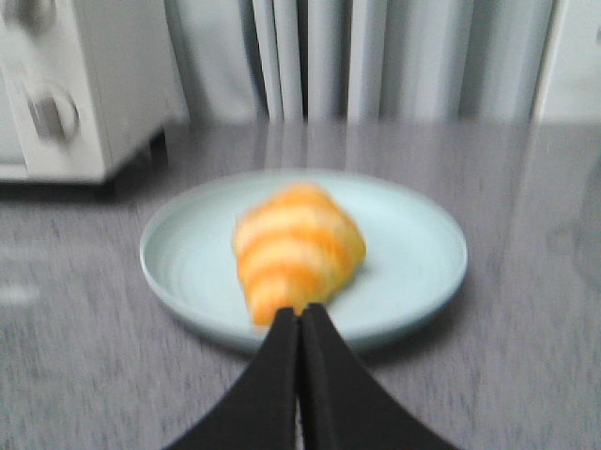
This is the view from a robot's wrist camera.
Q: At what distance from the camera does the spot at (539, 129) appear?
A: I'd say 25.6 inches.
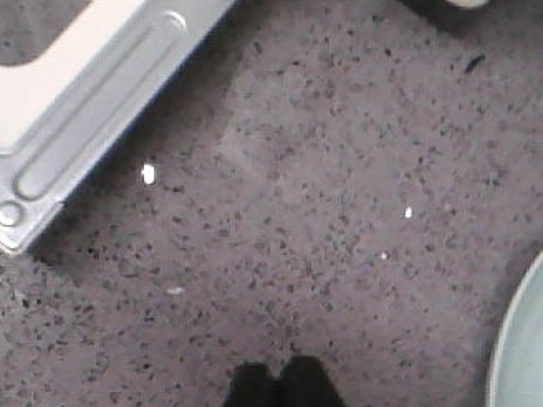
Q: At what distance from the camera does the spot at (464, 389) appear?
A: I'd say 10.6 inches.
